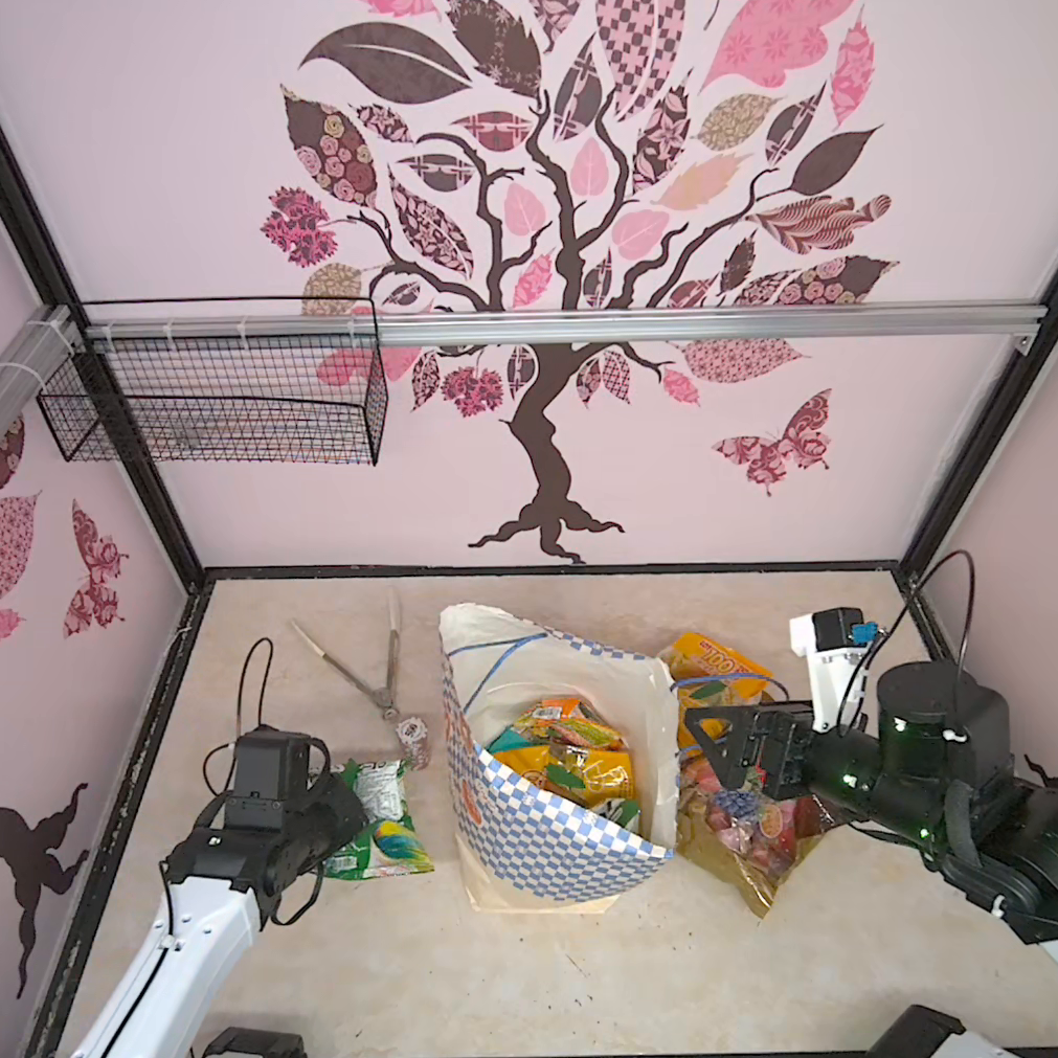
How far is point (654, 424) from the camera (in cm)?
109.1
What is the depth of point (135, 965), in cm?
49.7
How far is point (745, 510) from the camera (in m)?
1.198
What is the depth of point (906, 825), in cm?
50.8
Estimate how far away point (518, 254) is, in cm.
89.7
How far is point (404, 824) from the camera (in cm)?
85.0
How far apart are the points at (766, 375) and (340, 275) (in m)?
0.565
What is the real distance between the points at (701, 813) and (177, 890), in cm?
58.6
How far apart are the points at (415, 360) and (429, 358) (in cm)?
1.8
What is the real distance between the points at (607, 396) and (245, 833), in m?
0.751
